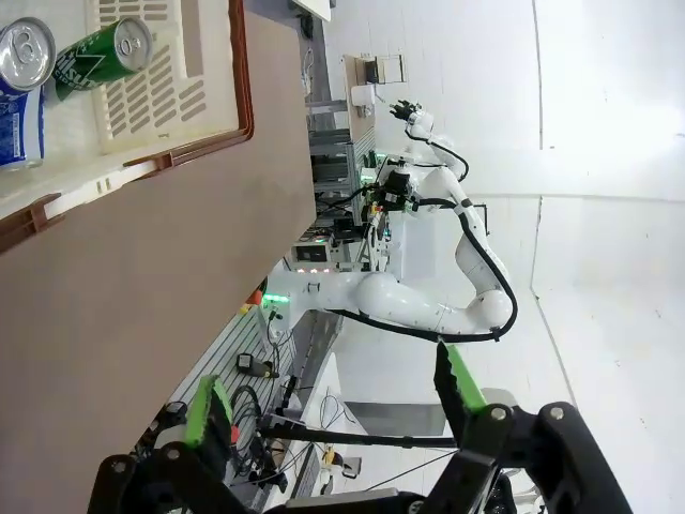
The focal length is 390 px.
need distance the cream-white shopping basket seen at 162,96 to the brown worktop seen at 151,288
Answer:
0.263 m
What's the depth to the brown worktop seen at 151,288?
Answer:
0.488 m
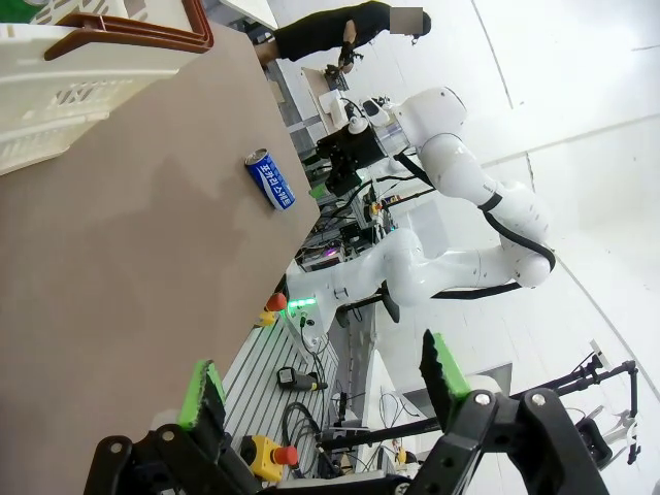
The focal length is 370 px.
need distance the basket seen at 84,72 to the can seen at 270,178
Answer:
0.586 m
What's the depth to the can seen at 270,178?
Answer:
0.748 m
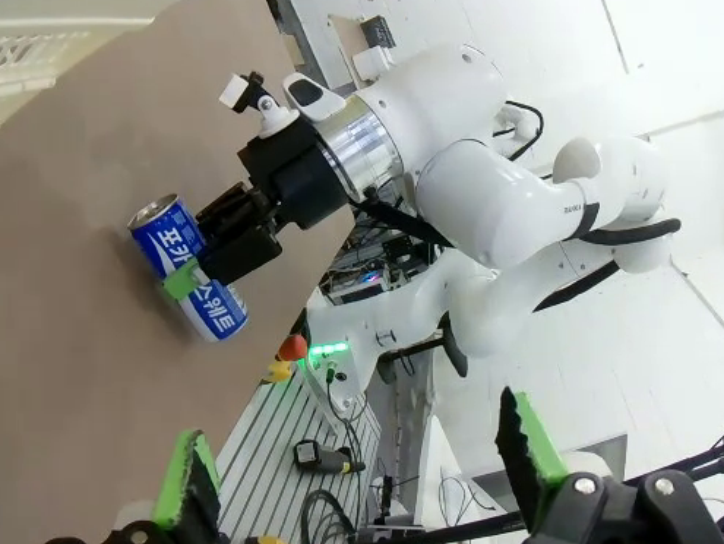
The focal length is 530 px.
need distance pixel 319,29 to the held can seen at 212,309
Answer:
4.267 m
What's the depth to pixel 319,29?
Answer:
4.163 m
